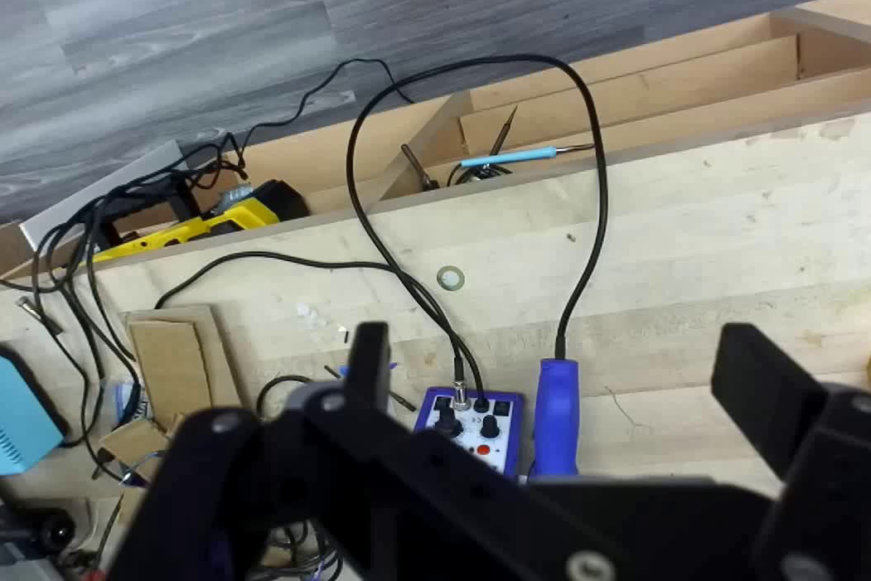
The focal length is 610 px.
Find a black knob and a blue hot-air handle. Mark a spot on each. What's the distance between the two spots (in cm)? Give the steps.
Black knob: at (490, 428), depth ≈ 55.9 cm
Blue hot-air handle: at (556, 428), depth ≈ 51.1 cm
Offset across the image ≈ 5.3 cm
Depth offset = 55.9 - 51.1 = 4.8 cm
Total distance = sqrt(offset across the image^2 + depth offset^2) = sqrt(5.3^2 + 4.8^2) = 7.2 cm
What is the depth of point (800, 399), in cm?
12.5
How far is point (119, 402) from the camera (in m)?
0.717
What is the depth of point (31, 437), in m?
0.737
